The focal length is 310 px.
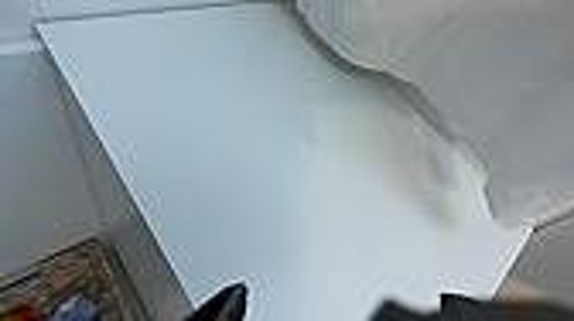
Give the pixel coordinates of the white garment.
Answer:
[456,80]

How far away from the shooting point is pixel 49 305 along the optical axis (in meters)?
0.680

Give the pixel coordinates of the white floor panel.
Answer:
(254, 172)

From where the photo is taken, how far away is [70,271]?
70.7 centimetres
